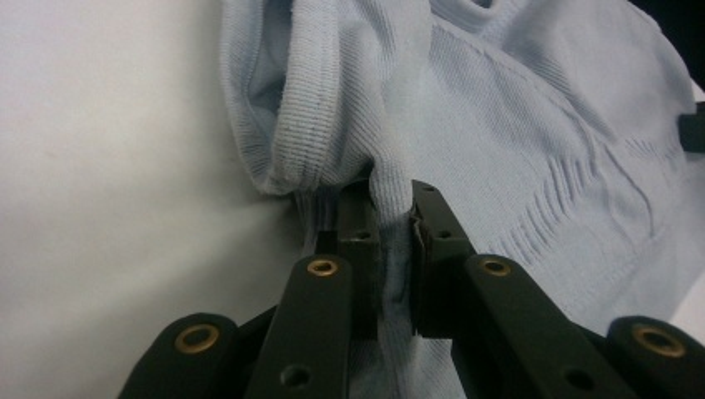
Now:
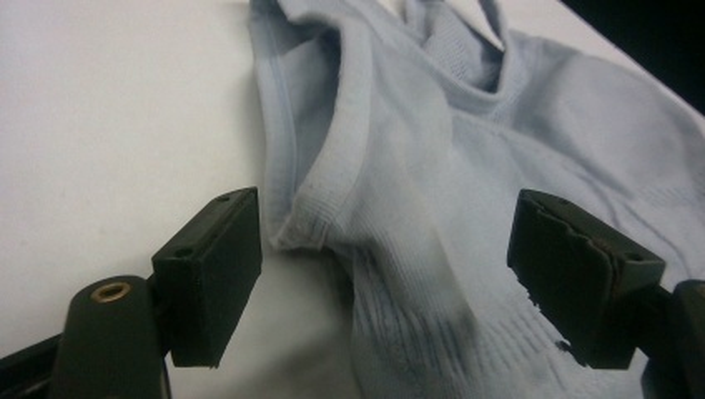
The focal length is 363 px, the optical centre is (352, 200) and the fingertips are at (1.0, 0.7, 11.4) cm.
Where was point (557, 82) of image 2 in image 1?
[558, 5]
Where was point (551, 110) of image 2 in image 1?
[546, 36]
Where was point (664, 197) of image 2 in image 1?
[639, 148]
